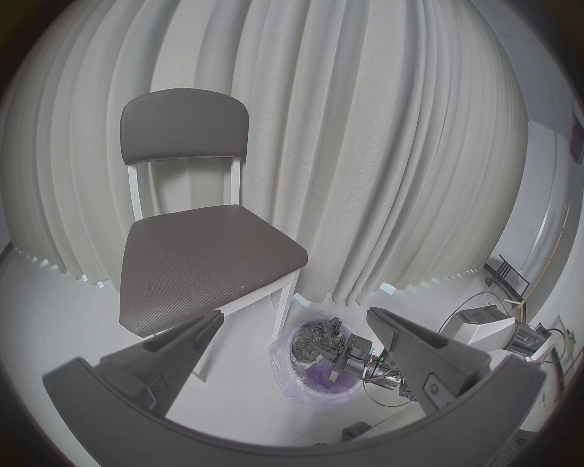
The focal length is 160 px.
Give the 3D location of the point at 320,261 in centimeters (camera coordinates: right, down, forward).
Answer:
(12.4, 11.4, 64.5)

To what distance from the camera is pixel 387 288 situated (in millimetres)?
941

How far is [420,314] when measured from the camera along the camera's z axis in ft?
2.49

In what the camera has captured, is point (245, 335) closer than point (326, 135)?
No

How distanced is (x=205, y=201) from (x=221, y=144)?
0.725 feet

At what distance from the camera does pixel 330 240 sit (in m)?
0.59

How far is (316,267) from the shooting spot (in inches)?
26.28

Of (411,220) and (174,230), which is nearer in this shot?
(174,230)

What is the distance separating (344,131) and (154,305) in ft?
2.04

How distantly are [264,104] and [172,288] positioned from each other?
0.50 metres

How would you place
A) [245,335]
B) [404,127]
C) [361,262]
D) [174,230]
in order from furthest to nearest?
[361,262] > [245,335] > [404,127] > [174,230]

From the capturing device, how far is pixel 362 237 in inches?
23.74

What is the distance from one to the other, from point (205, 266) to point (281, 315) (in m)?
0.33

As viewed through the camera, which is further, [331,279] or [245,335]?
[331,279]

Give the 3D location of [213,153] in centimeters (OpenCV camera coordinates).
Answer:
(-24.8, -25.6, 43.4)

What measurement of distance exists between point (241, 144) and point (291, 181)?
0.717ft

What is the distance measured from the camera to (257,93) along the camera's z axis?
0.36m

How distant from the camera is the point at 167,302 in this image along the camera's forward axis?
0.18 meters

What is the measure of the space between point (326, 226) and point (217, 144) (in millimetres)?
471

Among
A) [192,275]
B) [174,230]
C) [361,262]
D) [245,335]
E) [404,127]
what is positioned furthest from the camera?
[361,262]

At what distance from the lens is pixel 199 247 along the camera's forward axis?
302 mm

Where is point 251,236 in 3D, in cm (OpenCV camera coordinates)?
(-9.6, 0.6, 37.1)

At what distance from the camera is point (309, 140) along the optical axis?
0.37 meters
